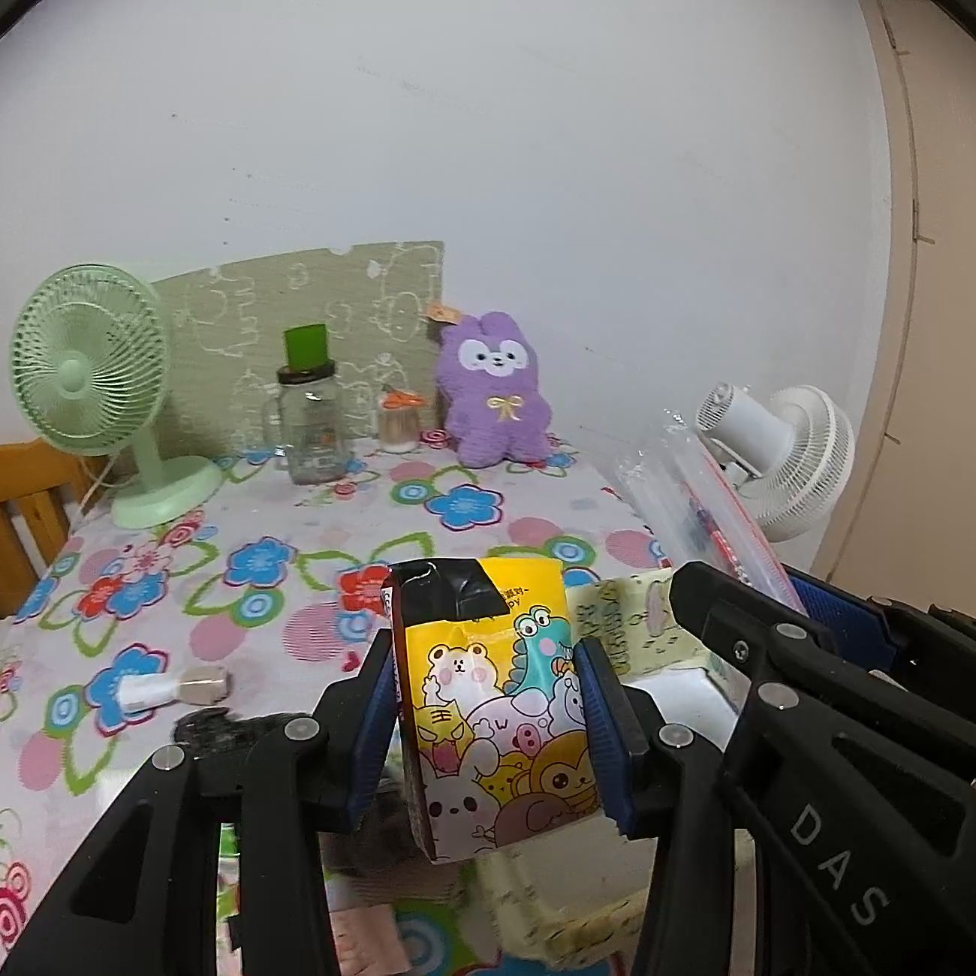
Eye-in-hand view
Put a dot at the midpoint of the green lid and the purple plush rabbit: is the green lid to the dot's left or right? Left.
If something were placed exactly halfway between the green lid and the yellow cartoon-print packet at (500, 706), would it appear to the right of the green lid? Yes.
Suppose the green desk fan and the yellow cartoon-print packet at (500, 706) switched positions. On which side of the green desk fan would the yellow cartoon-print packet at (500, 706) then be, left or right? Left.
If a printed copy of the photo were rotated by 180 degrees twice, where would the green desk fan be, left or right? Left.
A gripper starting at the camera moves straight at a fixed speed. Which of the purple plush rabbit or the yellow cartoon-print packet at (500, 706) takes more time to reach? The purple plush rabbit.
